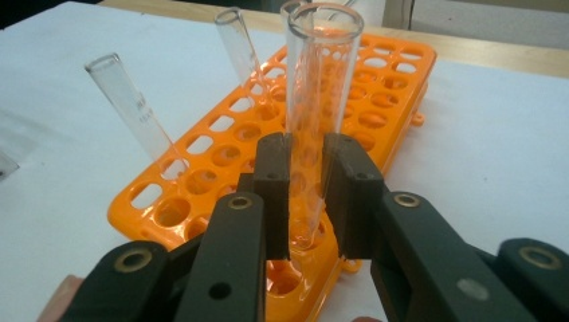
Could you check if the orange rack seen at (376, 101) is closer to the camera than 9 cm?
No.
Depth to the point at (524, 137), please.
23.1 cm.
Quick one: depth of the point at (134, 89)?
13.9 cm.
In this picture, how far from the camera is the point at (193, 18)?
49.4 cm.
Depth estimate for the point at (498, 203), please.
19.4 cm.
